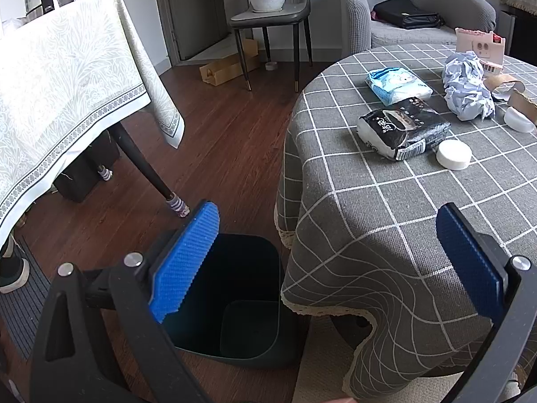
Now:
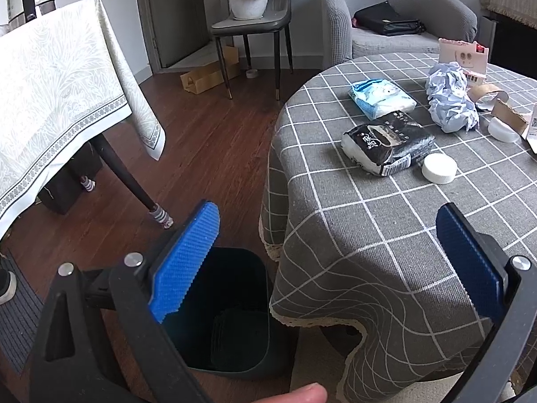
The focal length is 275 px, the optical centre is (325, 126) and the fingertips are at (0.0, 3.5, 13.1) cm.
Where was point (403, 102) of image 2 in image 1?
[419, 89]
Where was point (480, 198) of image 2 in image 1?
[494, 185]
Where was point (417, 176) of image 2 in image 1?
[432, 162]
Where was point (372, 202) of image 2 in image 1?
[385, 186]
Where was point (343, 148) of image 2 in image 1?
[358, 133]
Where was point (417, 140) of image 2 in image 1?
[432, 125]
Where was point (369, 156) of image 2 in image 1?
[383, 140]
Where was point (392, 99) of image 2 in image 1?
[408, 86]
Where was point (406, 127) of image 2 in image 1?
[422, 113]
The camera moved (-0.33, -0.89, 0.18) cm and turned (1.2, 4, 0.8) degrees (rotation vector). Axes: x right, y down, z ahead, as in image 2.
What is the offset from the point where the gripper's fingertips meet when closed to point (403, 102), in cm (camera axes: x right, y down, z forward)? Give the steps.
Same point in image 1: (419, 89)
Lens distortion: small
Without the rotation = (419, 89) rotated by (-1.2, -4, -0.8) degrees = (397, 94)
Shift in y = 94 − 102 = -8 px, too small to triangulate
Depth ≈ 29.7 cm
Right of the camera ≈ 8.7 cm
Down from the camera ≈ -2.7 cm
From the fingertips = (right, down, depth) − fingertips = (8.7, -2.7, 29.7) − (0.0, 3.5, 13.1) = (8.7, -6.2, 16.6) cm
If I closed now, would that point be between the fingertips? no
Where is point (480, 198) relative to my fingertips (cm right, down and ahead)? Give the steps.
Same point in image 1: (494, 185)
Lens distortion: too large to triangulate
Depth ≈ 19.5 cm
Right of the camera ≈ 12.8 cm
Down from the camera ≈ 6.0 cm
From the fingertips = (right, down, depth) − fingertips = (12.8, 6.0, 19.5) − (0.0, 3.5, 13.1) = (12.8, 2.5, 6.4) cm
If I closed now, would that point be between the fingertips? no
